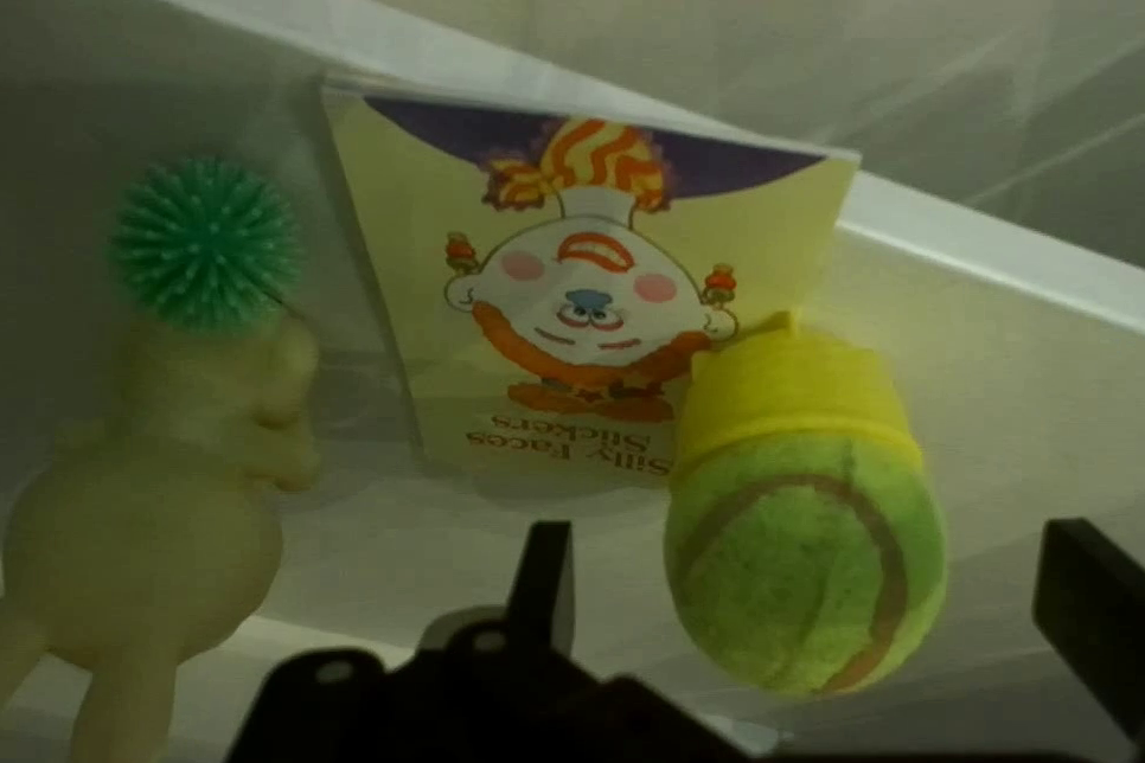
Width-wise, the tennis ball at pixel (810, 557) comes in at 5.7 centimeters.
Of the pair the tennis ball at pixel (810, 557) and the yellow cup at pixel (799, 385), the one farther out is the yellow cup.
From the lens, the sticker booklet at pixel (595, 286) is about 20.4 centimeters away.
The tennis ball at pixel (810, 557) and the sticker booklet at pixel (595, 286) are 8.2 centimeters apart.
